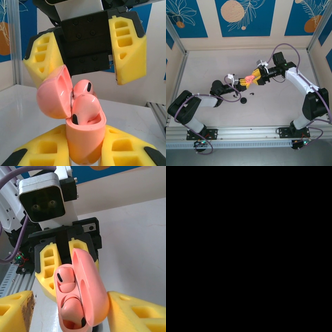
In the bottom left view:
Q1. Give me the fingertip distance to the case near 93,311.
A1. about 2.2 centimeters

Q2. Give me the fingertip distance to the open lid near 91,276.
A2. about 2.2 centimeters

